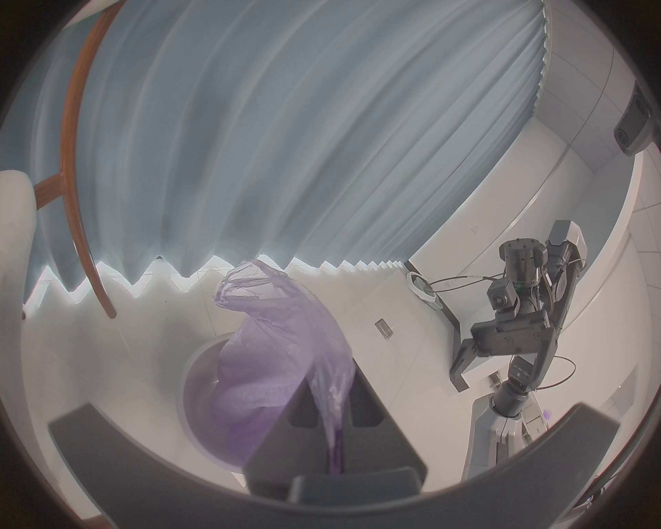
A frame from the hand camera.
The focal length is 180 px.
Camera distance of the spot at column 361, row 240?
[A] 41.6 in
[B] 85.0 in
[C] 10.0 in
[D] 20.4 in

A

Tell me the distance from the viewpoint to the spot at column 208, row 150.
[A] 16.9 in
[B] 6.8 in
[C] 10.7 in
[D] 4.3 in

C

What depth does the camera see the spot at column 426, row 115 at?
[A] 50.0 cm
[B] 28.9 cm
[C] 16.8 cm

A

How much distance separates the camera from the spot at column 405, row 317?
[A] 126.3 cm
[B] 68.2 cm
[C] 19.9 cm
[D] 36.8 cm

A

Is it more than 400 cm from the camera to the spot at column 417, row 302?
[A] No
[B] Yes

A

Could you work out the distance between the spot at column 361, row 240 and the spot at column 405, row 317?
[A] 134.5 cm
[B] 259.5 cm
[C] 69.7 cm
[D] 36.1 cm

C

